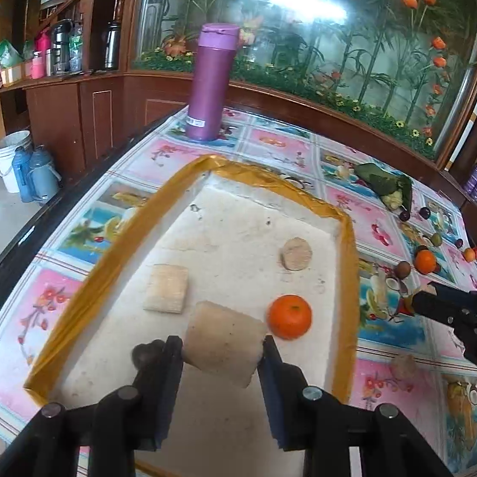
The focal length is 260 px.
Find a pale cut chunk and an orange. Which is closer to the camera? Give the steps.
Pale cut chunk: at (222, 344), depth ≈ 10.8 cm
Orange: at (289, 316), depth ≈ 19.0 cm
Depths: 10.8 < 19.0
Closer: pale cut chunk
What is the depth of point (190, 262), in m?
0.238
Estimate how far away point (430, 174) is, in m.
1.034
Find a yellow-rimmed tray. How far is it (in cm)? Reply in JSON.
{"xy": [348, 280], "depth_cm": 22.4}
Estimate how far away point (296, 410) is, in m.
0.072
